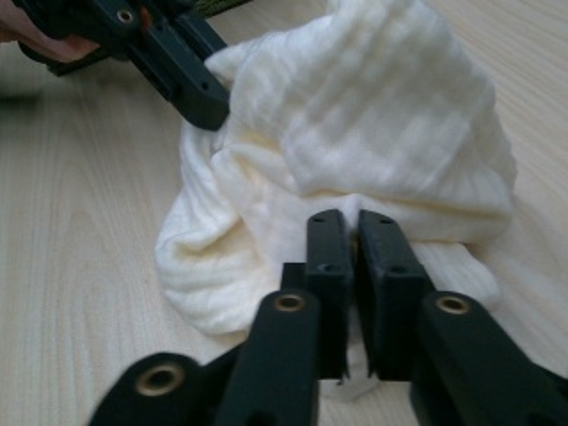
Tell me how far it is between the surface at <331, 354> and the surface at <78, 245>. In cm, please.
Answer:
I get 16cm.
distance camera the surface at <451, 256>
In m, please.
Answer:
Maybe 0.11m.
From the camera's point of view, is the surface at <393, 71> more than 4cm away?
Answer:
Yes
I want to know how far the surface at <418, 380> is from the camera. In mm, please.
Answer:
The surface at <418, 380> sits about 69mm away.
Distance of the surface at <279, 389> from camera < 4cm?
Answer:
No
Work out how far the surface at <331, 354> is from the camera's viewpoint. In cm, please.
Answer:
Depth: 7cm.
